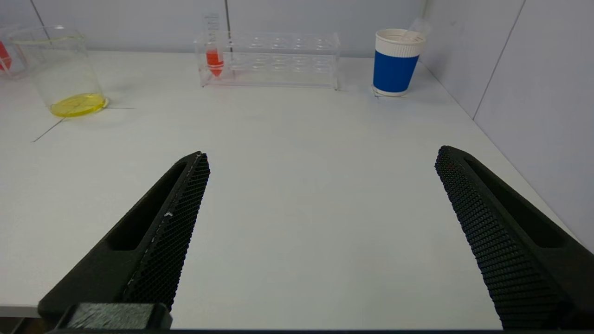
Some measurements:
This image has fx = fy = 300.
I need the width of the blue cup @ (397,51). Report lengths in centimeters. 6.3 cm
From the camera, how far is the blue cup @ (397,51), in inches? 17.8 in
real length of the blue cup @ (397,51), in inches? 4.4 in
